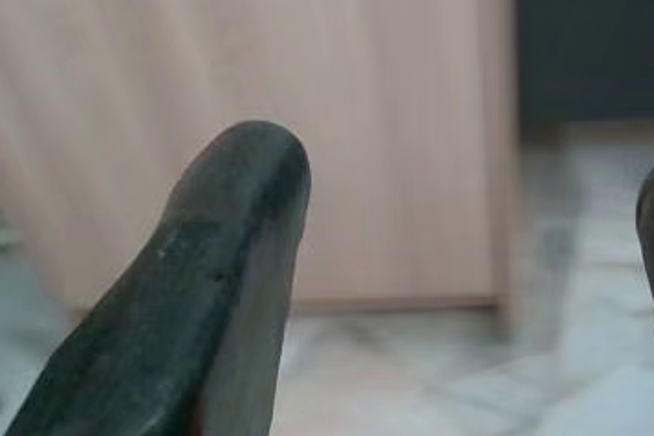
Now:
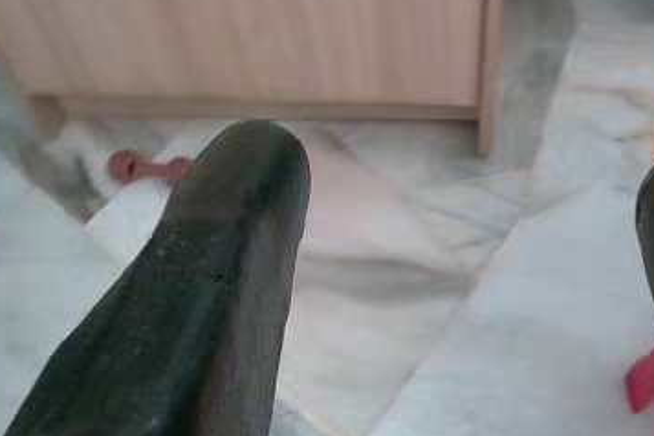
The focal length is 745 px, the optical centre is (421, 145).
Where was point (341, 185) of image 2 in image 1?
[371, 380]
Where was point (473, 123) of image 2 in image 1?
[494, 308]
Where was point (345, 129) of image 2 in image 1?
[371, 321]
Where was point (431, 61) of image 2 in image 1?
[451, 254]
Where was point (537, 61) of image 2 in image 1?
[552, 240]
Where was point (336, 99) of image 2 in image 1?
[362, 296]
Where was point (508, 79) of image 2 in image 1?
[526, 261]
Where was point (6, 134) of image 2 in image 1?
[44, 348]
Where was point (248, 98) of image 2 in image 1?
hidden
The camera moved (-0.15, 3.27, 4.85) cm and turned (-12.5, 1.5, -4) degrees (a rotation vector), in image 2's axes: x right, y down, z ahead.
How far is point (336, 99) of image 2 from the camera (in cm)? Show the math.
Same point in image 1: (362, 296)
Lens distortion: small
With the camera's turn undone = (362, 296) rotated by (12.5, -1.5, 4) degrees = (339, 127)
Shift in y = 127 - 99 = 28 px
Pixels from centre = 127 - 145 = -18 px
Depth = (focal length × move down - pixels from centre × move ahead) / shift = (745 × 3.27 - (-18) × 4.85) / 28 = (2436.15 - (-87.3)) / 28 = 2523.45 / 28 = 90.1 cm
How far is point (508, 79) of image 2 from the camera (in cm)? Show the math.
Same point in image 1: (526, 261)
Lens distortion: small
With the camera's turn undone = (526, 261) rotated by (12.5, -1.5, 4) degrees = (503, 104)
Shift in y = 104 - 79 = 25 px
Pixels from centre = 104 - 145 = -41 px
Depth = (focal length × move down - pixels from centre × move ahead) / shift = (745 × 3.27 - (-41) × 4.85) / 25 = (2436.15 - (-198.85)) / 25 = 2635 / 25 = 105.4 cm
